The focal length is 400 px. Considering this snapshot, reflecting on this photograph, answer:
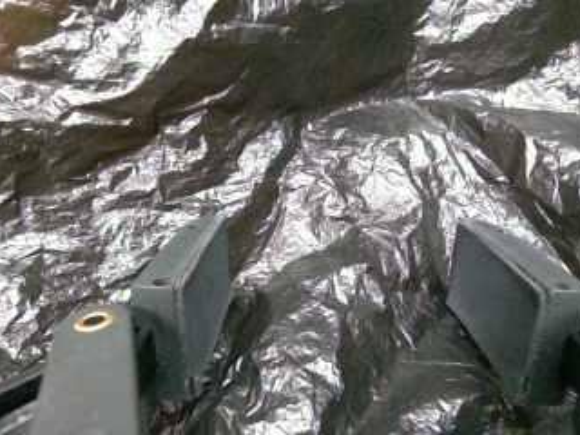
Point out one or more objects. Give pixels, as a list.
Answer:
- wrinkled film [336, 245]

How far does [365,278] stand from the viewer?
135 millimetres

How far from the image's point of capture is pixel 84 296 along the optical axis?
0.477 ft

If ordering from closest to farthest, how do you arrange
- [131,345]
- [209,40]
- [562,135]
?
[131,345], [562,135], [209,40]

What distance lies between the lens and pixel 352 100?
0.500 feet

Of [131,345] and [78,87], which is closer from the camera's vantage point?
[131,345]

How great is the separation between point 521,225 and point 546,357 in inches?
2.39

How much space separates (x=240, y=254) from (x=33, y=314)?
0.250ft

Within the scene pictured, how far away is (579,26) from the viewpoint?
0.15m

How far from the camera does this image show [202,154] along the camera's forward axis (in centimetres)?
15.0

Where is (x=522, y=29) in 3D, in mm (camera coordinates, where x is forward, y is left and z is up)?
(153, -94, 75)

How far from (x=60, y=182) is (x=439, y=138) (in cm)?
14.0

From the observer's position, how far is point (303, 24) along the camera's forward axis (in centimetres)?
14.9

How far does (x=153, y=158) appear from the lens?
15.0 centimetres

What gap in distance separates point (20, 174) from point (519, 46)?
7.74 inches

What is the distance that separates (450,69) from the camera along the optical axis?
0.15 metres

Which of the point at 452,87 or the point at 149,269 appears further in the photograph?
the point at 452,87

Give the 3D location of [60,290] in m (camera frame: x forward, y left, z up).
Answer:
(0.145, 0.083, -0.027)
